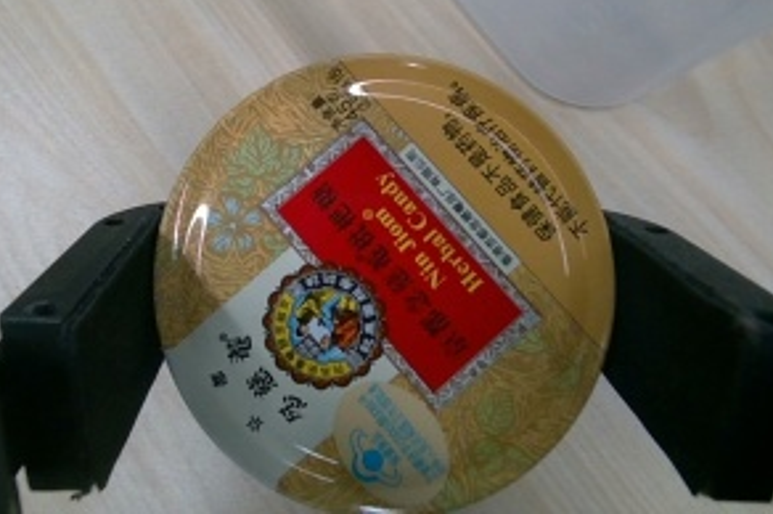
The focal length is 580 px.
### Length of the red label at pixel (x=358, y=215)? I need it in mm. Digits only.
34

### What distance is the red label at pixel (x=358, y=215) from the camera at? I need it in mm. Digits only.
81

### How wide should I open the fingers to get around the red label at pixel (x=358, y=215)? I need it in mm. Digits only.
13

